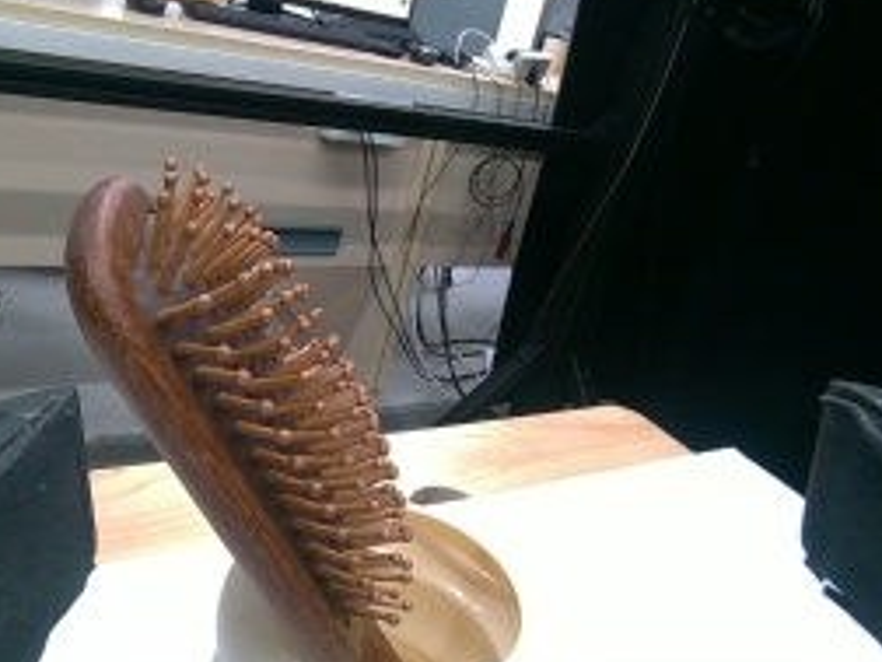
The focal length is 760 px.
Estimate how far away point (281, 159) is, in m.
1.401
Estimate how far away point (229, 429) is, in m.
0.151
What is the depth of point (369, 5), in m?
1.642
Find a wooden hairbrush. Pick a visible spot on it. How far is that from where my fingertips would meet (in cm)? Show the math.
Where the fingertips would meet: pixel (434, 418), depth ≈ 11.4 cm
Wooden hairbrush: pixel (246, 397), depth ≈ 14.9 cm
Forward = object depth - fingertip depth = 14.9 - 11.4 = 3.5 cm
Right of the fingertips ≈ -3.4 cm
Down from the fingertips ≈ -0.2 cm
Straight-line distance = √(forward² + right² + down²) = √(3.5² + (-3.4)² + (-0.2)²) = 4.9 cm
